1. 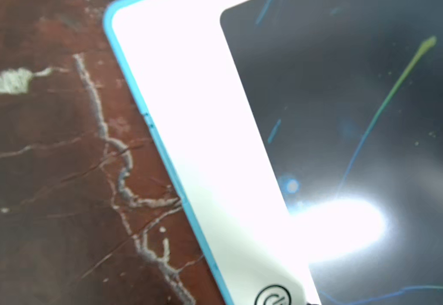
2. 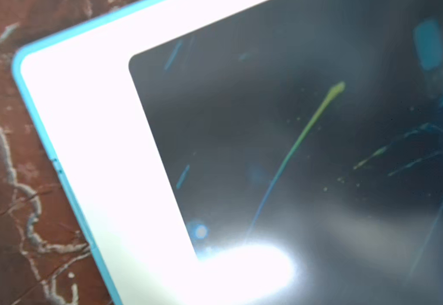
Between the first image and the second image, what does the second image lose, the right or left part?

left

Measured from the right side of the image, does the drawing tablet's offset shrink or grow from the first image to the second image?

grow

